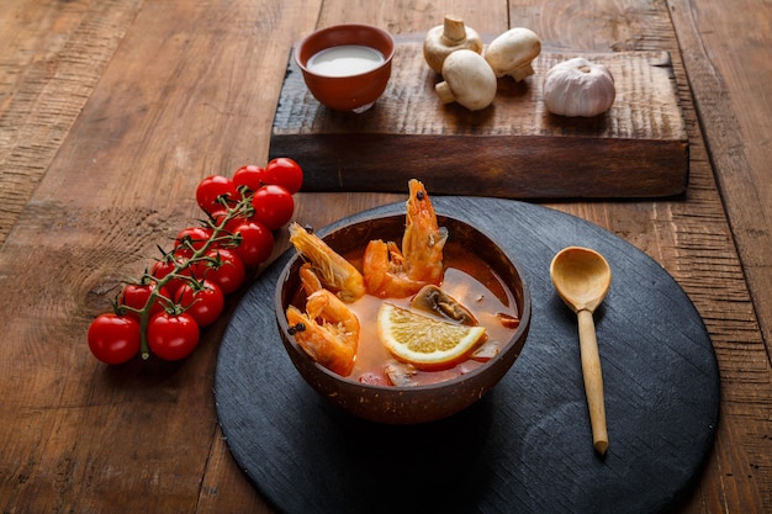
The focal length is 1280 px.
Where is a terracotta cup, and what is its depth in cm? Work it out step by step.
Position in the image: (349, 84)
Edge pixels: (301, 69), (390, 63)
Apparent span = √((390 - 301)² + (69 - 63)²) = 89 px
Real span ≈ 6.5 cm
Depth = focal length × real span / apparent span = 1280 × 6.5 / 89 = 93.5 cm
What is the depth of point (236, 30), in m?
1.092
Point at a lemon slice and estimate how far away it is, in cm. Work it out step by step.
Position in the image: (424, 337)
Edge pixels: (377, 327), (472, 348)
Apparent span = √((472 - 377)² + (348 - 327)²) = 97 px
Real span ≈ 5.1 cm
Depth = focal length × real span / apparent span = 1280 × 5.1 / 97 = 67.3 cm
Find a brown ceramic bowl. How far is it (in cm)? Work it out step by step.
Position in the image: (417, 395)
Edge pixels: (289, 355), (528, 308)
Apparent span = √((528 - 289)² + (355 - 308)²) = 244 px
Real span ≈ 12.5 cm
Depth = focal length × real span / apparent span = 1280 × 12.5 / 244 = 65.6 cm
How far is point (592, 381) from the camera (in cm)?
70.7
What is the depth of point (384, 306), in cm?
70.0
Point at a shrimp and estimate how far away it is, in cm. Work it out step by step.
Position in the image: (412, 255)
Edge pixels: (384, 297), (431, 200)
Apparent span = √((431 - 384)² + (297 - 200)²) = 108 px
Real span ≈ 6.0 cm
Depth = focal length × real span / apparent span = 1280 × 6.0 / 108 = 71.1 cm
